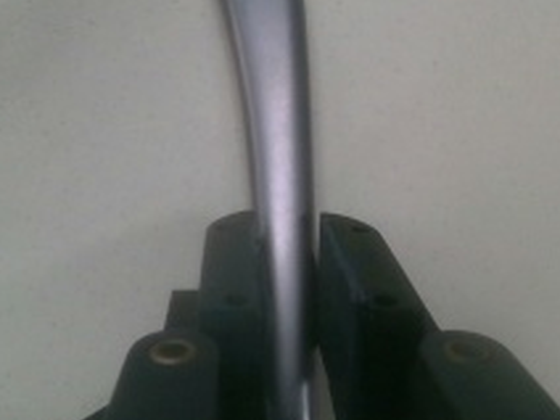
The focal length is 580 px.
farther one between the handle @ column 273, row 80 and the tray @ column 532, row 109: the tray
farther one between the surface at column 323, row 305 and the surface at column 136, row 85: the surface at column 136, row 85
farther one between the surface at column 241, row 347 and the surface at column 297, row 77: the surface at column 297, row 77
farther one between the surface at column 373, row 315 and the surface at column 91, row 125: the surface at column 91, row 125
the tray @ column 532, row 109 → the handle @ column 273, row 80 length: 2.6in
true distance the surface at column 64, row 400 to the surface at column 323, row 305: 2.1in
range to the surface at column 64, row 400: 4.1in
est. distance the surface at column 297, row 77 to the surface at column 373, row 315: 1.9in
